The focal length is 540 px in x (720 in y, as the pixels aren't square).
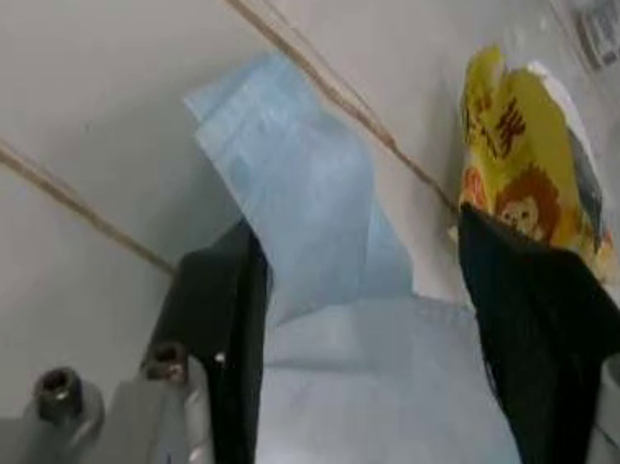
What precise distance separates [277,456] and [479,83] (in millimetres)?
188

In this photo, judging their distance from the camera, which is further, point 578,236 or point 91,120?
point 578,236

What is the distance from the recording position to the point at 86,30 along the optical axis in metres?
0.138

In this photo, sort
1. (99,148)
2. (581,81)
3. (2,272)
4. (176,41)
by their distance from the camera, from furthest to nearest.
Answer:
(581,81), (176,41), (99,148), (2,272)

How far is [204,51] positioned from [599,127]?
48.9 centimetres

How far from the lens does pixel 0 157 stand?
0.376 ft

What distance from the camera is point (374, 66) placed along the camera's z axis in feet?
0.785

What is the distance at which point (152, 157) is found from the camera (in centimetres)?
14.2

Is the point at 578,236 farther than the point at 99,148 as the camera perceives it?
Yes

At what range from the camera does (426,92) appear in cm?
27.0

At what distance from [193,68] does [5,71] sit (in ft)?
0.177

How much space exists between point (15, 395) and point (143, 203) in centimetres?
4.6

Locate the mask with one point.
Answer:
(339,387)

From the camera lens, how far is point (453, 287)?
0.236 meters

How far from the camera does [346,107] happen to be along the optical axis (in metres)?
0.213

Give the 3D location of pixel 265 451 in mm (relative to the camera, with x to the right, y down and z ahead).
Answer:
(-12, 45, 143)

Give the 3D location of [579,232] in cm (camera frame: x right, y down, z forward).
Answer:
(11.0, 0.0, 21.5)

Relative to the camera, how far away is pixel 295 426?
150mm
